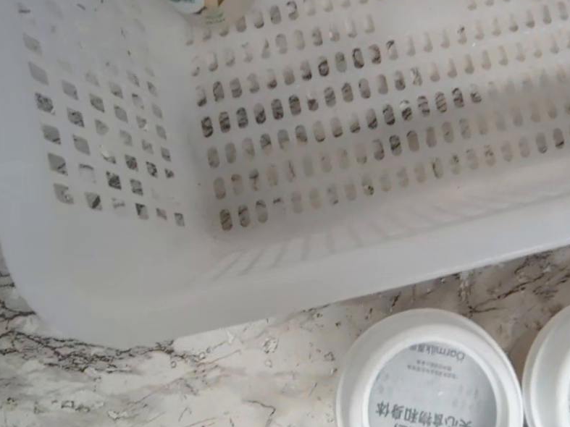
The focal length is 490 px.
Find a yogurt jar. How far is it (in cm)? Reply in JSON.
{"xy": [430, 406], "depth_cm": 18.9}
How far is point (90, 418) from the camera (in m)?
0.252
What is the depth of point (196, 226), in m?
0.248
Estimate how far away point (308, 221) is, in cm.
25.5
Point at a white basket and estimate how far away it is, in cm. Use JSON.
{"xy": [560, 38], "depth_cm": 26.5}
